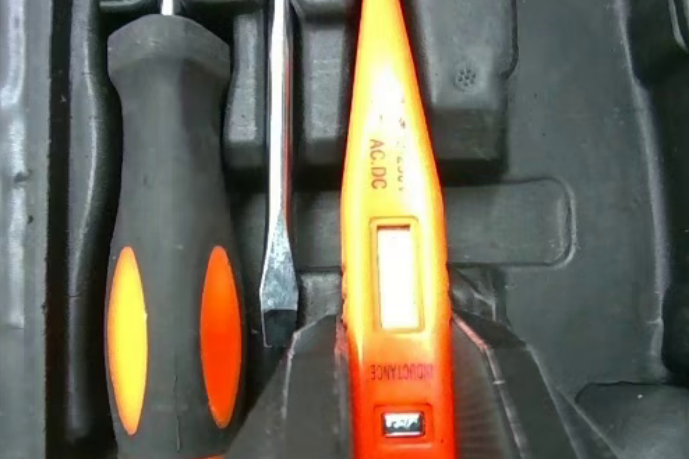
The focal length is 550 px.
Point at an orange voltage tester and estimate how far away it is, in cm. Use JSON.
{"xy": [392, 179], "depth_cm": 9.7}
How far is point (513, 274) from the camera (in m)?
0.121
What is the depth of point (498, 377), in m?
0.070
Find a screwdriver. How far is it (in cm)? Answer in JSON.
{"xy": [169, 346], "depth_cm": 9.8}
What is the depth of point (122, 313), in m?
0.100
